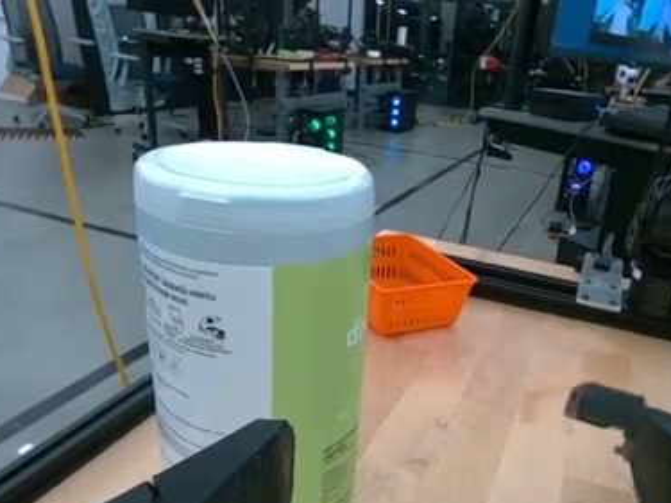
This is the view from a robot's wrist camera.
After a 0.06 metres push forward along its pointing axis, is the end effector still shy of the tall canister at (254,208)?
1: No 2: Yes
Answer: 2
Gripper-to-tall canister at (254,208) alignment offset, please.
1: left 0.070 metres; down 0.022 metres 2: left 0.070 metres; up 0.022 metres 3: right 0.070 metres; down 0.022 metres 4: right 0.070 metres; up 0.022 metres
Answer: 2
